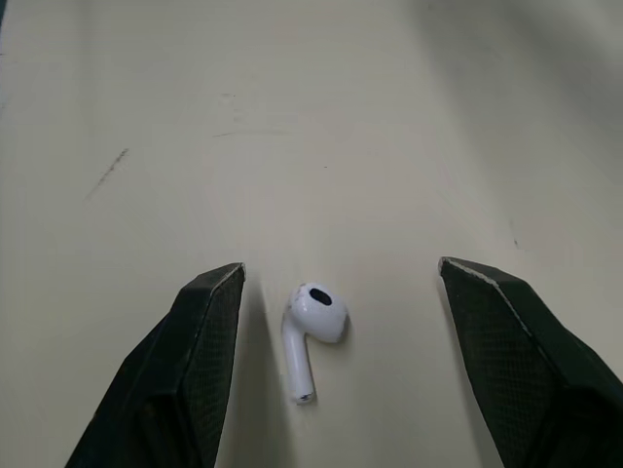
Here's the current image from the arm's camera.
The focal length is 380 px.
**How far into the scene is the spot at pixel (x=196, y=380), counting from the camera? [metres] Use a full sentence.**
The spot at pixel (x=196, y=380) sits 0.064 metres from the camera.

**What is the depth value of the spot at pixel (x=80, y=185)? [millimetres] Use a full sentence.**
Relative to the camera, the spot at pixel (x=80, y=185) sits at a depth of 127 millimetres.

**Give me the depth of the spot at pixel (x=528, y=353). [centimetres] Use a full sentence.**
Measured from the camera, the spot at pixel (x=528, y=353) is 6.4 centimetres away.

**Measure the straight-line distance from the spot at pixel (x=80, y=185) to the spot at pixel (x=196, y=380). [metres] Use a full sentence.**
The estimated distance from the spot at pixel (x=196, y=380) to the spot at pixel (x=80, y=185) is 0.096 metres.

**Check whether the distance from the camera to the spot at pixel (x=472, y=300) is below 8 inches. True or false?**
True.

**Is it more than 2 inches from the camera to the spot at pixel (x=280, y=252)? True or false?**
True.

